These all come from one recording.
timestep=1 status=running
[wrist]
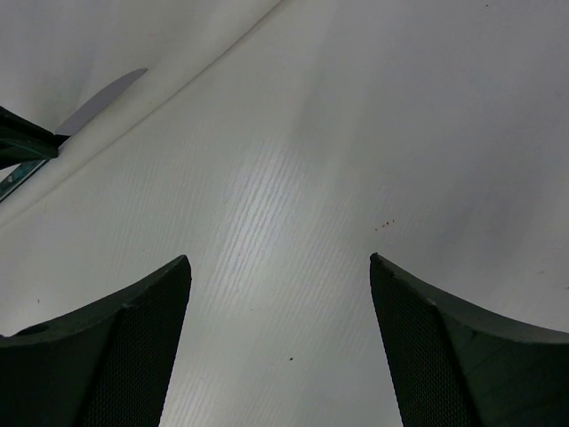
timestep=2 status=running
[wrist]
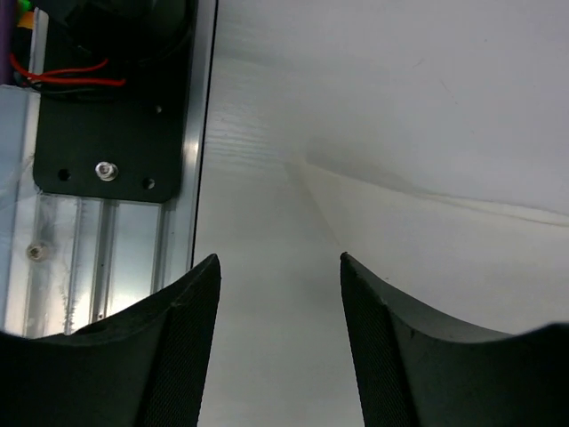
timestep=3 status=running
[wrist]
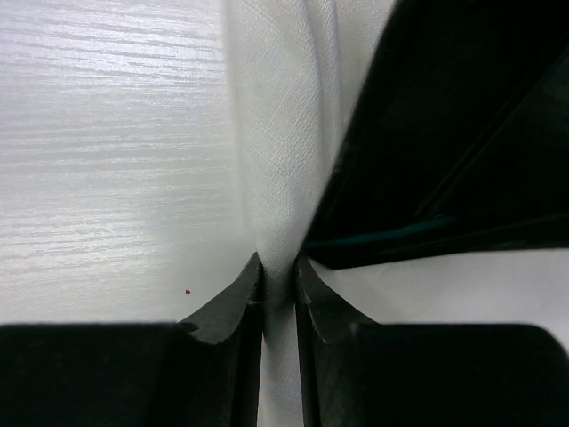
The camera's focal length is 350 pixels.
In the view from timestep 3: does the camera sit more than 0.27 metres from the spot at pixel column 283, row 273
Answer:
no
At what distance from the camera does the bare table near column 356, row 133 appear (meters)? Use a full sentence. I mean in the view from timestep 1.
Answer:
In camera coordinates, the bare table near column 356, row 133 has a depth of 0.23 metres.
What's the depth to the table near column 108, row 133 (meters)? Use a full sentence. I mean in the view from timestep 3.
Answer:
The distance between the camera and the table near column 108, row 133 comes out to 0.13 metres.
